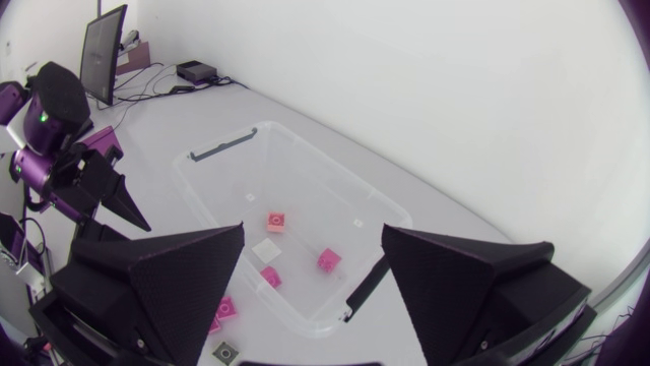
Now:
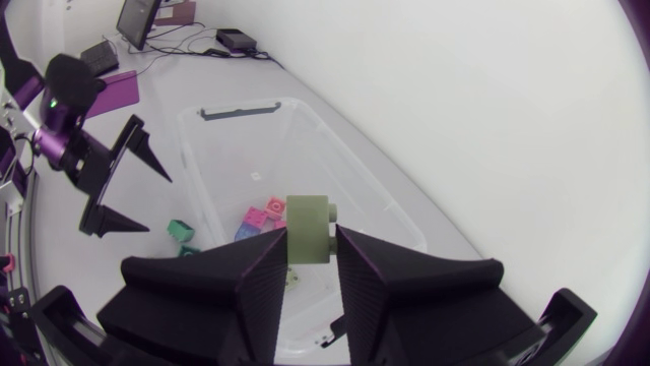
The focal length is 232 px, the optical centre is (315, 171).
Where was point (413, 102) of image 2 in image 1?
[375, 91]
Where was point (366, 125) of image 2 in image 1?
[337, 123]
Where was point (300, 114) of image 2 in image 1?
[275, 134]
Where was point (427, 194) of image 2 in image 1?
[409, 172]
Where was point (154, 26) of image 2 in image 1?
[116, 77]
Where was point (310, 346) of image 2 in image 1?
[335, 322]
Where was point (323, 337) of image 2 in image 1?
[344, 313]
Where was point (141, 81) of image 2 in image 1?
[119, 136]
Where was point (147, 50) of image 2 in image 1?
[116, 102]
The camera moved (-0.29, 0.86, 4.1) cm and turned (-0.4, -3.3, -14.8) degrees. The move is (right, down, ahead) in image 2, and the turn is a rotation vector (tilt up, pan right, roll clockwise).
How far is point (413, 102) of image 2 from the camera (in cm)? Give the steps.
Same point in image 1: (375, 91)
Lens distortion: too large to triangulate
Estimated depth: about 54.0 cm
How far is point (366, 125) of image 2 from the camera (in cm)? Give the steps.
Same point in image 1: (337, 123)
Lens distortion: small
Corrected for the turn = (337, 123) rotated by (0.4, 3.3, 14.8) degrees = (362, 130)
Disparity in y = 130 - 125 = 5 px, too small to triangulate
Estimated depth: about 67.4 cm
